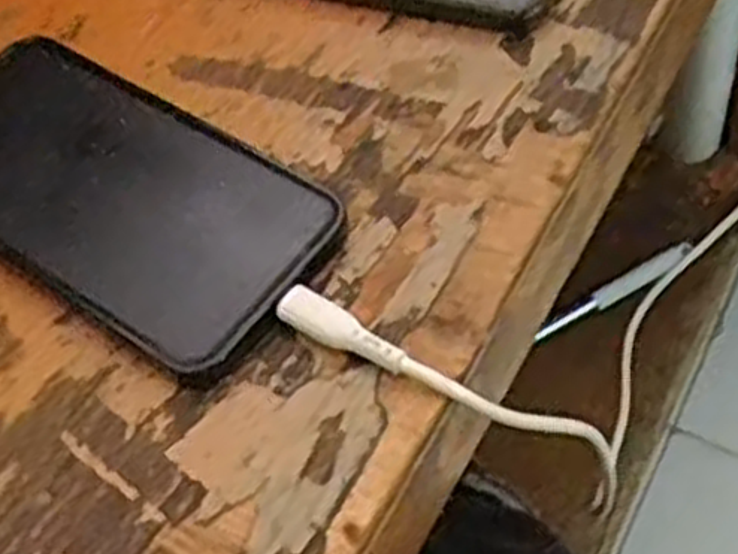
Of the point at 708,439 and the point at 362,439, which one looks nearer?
the point at 362,439

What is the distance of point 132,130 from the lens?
350 mm

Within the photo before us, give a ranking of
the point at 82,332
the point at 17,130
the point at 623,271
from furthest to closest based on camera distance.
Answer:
the point at 623,271
the point at 17,130
the point at 82,332

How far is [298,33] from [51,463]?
6.68 inches

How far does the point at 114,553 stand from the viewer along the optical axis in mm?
281

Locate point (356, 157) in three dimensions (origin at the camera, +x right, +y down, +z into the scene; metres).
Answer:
(-0.004, -0.038, 0.347)

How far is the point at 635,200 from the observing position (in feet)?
3.247

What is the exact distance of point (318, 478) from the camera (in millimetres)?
285

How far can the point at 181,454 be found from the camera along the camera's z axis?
0.295 metres

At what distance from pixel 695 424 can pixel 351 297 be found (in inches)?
32.65

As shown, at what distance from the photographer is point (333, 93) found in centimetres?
36.4

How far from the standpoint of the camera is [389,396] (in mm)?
298

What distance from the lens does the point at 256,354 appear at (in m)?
0.309

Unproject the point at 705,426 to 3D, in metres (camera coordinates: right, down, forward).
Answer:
(0.326, 0.144, 1.072)

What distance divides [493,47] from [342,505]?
168 mm

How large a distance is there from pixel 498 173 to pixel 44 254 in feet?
0.458

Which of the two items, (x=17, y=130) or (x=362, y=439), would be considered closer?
(x=362, y=439)

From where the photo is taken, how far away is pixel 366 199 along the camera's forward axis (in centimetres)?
33.6

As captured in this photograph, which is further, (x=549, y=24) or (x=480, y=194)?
(x=549, y=24)

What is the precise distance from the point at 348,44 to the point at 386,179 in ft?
0.201

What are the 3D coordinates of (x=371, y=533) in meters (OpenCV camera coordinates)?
(0.001, 0.064, 0.279)

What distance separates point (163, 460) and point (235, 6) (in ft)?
0.565

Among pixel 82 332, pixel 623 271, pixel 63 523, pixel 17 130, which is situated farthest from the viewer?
pixel 623 271
